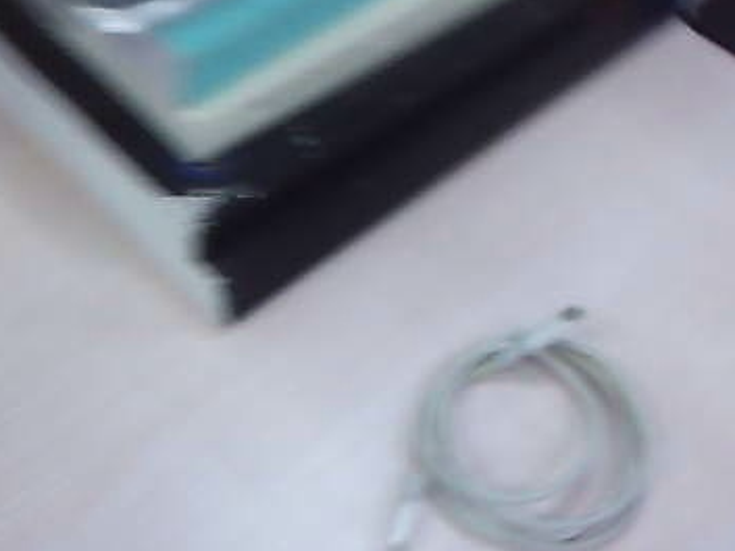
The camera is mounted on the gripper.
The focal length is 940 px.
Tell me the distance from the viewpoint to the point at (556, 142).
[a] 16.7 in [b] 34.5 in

a

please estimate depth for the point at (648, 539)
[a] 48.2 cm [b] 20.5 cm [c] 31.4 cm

c

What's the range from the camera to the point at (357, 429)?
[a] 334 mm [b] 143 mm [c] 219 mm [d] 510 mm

a

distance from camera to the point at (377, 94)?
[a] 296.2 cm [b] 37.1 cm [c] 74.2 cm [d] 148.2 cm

b

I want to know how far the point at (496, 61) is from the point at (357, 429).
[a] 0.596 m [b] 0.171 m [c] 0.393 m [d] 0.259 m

b

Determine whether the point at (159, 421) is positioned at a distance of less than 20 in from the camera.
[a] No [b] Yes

b

